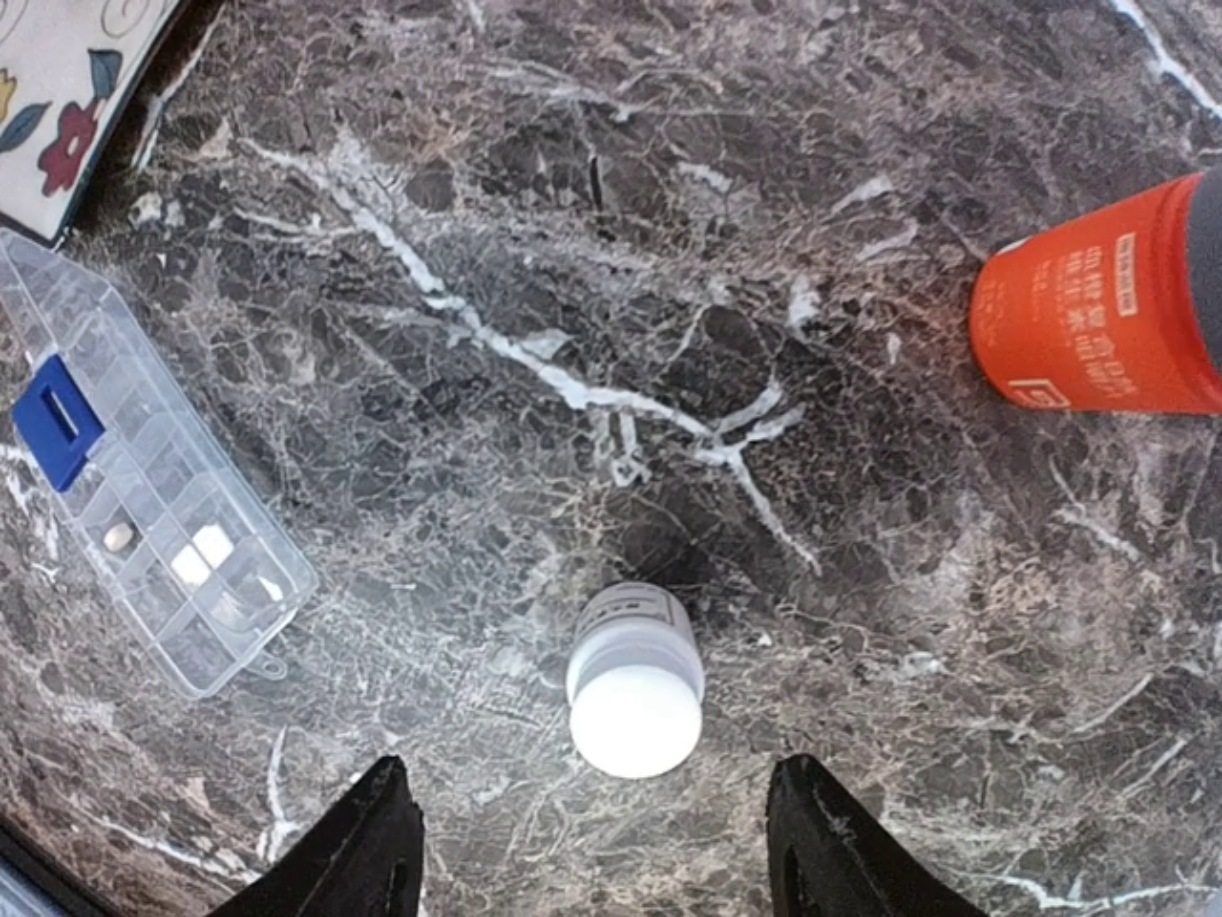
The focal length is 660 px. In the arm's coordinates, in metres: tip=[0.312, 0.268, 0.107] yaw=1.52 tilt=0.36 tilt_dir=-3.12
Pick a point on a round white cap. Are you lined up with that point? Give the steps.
Round white cap: pixel (634, 721)
Where the gripper would land: (601, 692)
Gap right in the image ≈ 0.006 m
Gap up in the image ≈ -0.007 m
Image right, in the arm's axes = (cos(yaw), sin(yaw)) = (cos(1.52), sin(1.52)) = (0.051, 0.999)
Image up, in the arm's axes = (-sin(yaw), cos(yaw)) = (-0.999, 0.051)
Move = gap right × image right + gap up × image up = 0.006 × (0.051, 0.999) + (-0.007) × (-0.999, 0.051) = (0.007, 0.006) m
Target = tip + move = (0.312, 0.268) + (0.007, 0.006) = (0.319, 0.274) m
Distance to move = √(0.007² + 0.006²) = 0.009 m
Lined up (within 0.02 m)? 0.009 < 0.02, so yes
